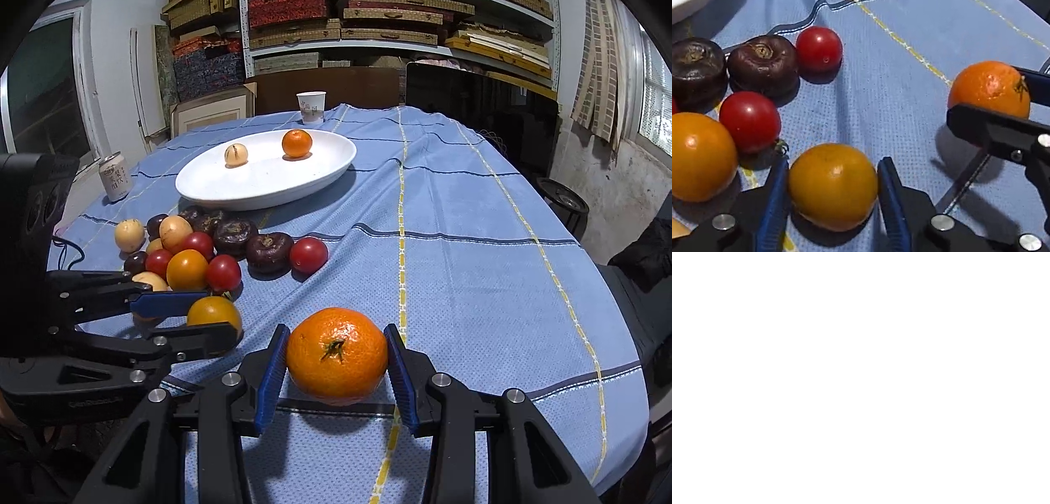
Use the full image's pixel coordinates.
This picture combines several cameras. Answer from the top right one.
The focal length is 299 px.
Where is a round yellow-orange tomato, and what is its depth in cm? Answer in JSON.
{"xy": [834, 186], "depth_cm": 10.6}
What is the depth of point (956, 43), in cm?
24.4
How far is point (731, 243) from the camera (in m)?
0.069
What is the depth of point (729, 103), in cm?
13.2
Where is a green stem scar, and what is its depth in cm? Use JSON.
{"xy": [1021, 86], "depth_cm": 12.5}
